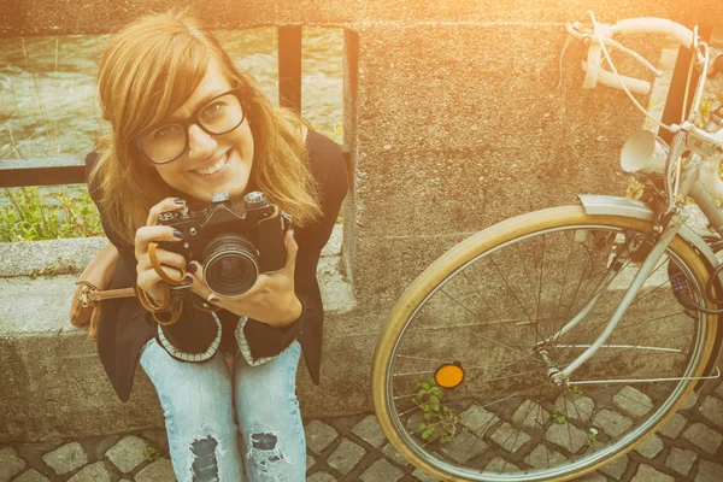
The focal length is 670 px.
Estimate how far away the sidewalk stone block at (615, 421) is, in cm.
288.5
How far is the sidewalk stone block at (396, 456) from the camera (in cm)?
274.8
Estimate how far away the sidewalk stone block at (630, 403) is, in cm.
298.2
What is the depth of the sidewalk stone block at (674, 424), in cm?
285.8
